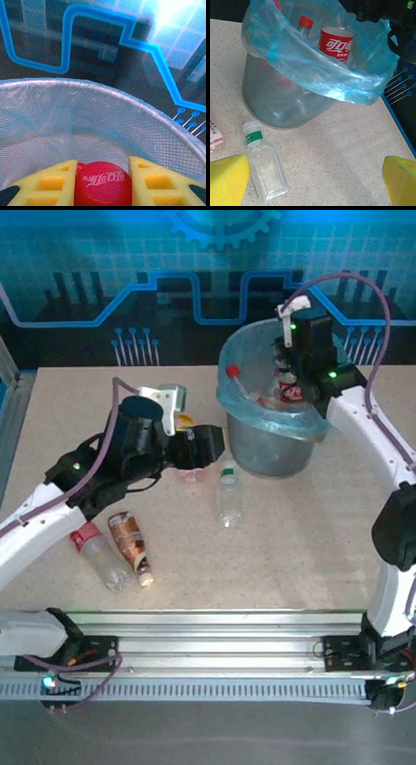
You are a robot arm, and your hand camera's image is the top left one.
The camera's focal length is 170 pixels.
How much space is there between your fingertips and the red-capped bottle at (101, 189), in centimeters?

2.0 cm

